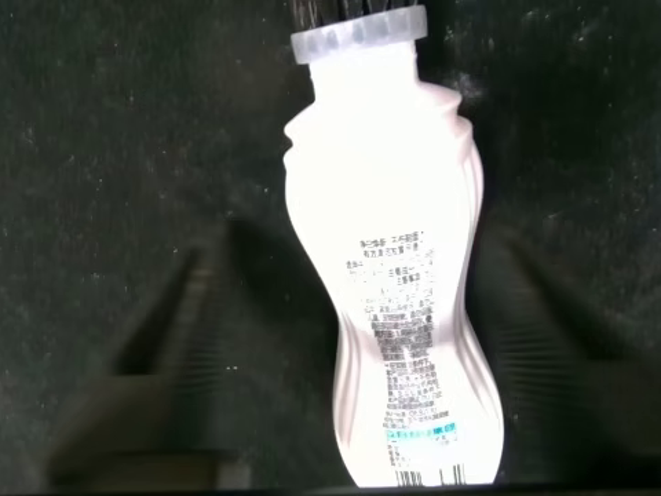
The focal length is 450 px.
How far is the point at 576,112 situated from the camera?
0.372ft

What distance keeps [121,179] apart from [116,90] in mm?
23

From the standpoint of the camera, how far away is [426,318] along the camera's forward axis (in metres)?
0.09

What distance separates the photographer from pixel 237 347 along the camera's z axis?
143 mm

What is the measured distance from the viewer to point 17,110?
11.1cm

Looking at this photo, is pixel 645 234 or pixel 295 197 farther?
pixel 645 234

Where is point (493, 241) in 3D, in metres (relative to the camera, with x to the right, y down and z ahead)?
(0.046, -0.002, 0.128)

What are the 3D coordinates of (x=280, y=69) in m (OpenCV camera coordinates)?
(-0.012, -0.043, 0.107)

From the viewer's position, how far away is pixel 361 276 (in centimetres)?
8.9

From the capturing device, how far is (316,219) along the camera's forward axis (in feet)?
0.29

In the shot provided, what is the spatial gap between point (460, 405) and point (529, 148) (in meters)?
0.07

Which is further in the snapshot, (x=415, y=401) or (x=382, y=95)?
(x=415, y=401)

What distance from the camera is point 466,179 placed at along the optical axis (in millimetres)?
85

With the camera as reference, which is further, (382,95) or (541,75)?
(541,75)

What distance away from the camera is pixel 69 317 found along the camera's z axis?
139 millimetres

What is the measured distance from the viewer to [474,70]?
109mm

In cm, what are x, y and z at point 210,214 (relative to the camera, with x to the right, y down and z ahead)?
(-3.4, -0.9, 12.4)

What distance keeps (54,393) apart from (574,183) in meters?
0.18

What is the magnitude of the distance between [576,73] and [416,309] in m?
0.07

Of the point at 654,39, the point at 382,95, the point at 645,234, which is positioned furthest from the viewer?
the point at 645,234

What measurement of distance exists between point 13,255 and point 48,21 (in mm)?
69

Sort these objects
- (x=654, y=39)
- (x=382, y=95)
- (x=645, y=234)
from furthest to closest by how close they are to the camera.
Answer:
(x=645, y=234) > (x=654, y=39) > (x=382, y=95)

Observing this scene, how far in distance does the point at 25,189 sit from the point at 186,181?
4.6 cm
